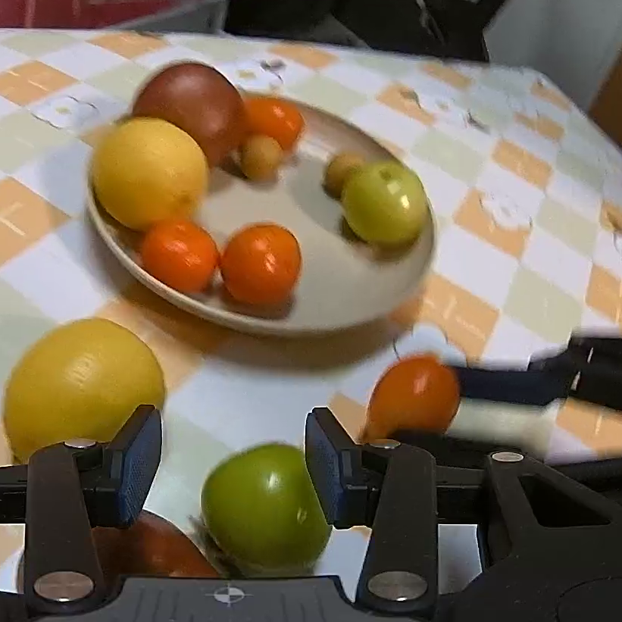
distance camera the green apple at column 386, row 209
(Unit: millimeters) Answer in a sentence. I'd say 295 mm.
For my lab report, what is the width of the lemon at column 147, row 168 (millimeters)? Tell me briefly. Something like 56 mm.
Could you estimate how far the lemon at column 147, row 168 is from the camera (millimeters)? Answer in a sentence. Its depth is about 260 mm.
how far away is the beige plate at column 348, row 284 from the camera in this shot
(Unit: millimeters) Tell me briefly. Looks like 295 mm.
